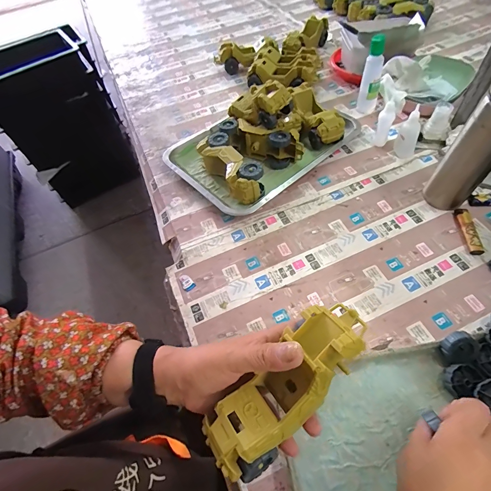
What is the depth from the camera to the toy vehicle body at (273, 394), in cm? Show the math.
Edge pixels: (354, 309), (217, 466)
Physical span parallel to the image plane: about 18.3 cm
Span in the image = sqrt((354 - 217)^2 + (466 - 309)^2) = 208 px
Focal length: about 300 px
Distance from the camera = focal length * physical span / span in the image = 300 * 18.3 / 208 = 26.4 cm
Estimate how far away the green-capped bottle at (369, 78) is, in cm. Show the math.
Edge pixels: (380, 33), (364, 114)
Physical span parallel to the image plane: about 16.9 cm
Span in the image = sqrt((380 - 364)^2 + (114 - 33)^2) = 83 px
Distance from the camera = focal length * physical span / span in the image = 300 * 16.9 / 83 = 61.1 cm
